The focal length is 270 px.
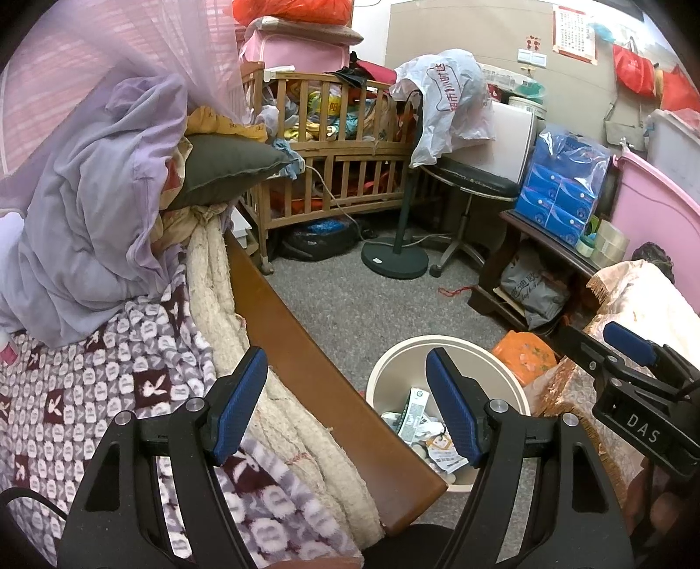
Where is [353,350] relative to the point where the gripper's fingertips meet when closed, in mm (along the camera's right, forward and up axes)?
(24, 730, -175)

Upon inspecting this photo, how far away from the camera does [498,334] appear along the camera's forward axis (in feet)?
3.11

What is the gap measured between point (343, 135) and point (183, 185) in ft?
2.74

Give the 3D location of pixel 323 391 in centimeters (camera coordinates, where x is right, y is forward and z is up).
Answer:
(-2.2, 25.6, -10.5)

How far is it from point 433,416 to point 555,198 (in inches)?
30.38

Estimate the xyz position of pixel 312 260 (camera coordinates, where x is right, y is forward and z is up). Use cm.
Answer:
(-15.4, 122.4, 11.5)

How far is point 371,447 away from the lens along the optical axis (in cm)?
21.1

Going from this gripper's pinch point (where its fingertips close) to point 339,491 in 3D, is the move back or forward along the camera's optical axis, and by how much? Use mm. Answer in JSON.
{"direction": "forward", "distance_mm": 29}

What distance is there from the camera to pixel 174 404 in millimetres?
217

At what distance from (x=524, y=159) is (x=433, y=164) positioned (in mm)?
402

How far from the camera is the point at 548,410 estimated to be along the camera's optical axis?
38.9cm

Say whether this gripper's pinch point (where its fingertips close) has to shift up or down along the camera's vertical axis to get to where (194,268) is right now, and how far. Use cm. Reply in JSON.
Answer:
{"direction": "up", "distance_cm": 5.7}

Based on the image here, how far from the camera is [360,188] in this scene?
1186 mm

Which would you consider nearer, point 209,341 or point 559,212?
point 209,341

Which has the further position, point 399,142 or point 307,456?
point 399,142

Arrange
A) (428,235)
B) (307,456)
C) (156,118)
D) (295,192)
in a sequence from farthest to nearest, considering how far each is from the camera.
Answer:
(428,235), (295,192), (156,118), (307,456)

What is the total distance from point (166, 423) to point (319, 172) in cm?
110.4

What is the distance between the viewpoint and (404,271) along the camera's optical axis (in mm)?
1170

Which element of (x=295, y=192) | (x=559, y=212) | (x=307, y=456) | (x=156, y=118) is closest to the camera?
(x=307, y=456)

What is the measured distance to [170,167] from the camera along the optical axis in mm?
275

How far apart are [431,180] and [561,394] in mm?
1352

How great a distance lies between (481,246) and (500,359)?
0.86 meters

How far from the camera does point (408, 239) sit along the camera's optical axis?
1.39m

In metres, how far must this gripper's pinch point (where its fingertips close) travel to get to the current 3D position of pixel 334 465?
0.11

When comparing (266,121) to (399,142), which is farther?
(399,142)

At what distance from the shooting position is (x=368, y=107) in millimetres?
969

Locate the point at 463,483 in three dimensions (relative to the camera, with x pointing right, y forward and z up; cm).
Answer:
(20.1, 33.6, -33.8)
